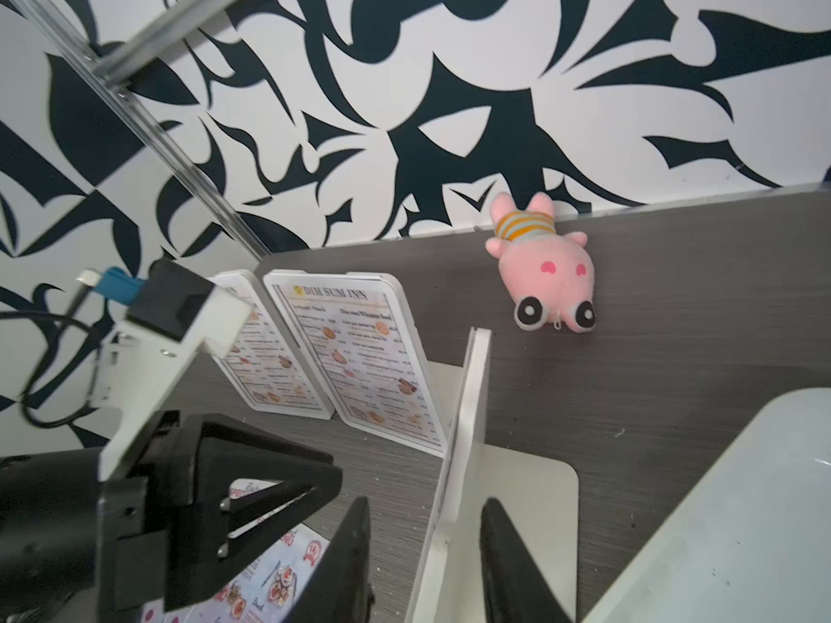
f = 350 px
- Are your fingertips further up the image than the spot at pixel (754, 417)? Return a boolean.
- false
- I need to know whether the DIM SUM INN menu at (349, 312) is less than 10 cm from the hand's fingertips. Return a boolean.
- false
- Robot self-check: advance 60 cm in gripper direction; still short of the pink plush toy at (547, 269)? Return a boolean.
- false
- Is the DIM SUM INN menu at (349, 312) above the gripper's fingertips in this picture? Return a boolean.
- true
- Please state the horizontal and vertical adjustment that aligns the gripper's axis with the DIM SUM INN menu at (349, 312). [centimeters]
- 8 cm left, 5 cm down
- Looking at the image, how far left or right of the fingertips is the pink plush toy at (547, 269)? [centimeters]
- 12 cm right
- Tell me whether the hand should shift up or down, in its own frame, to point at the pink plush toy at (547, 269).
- down
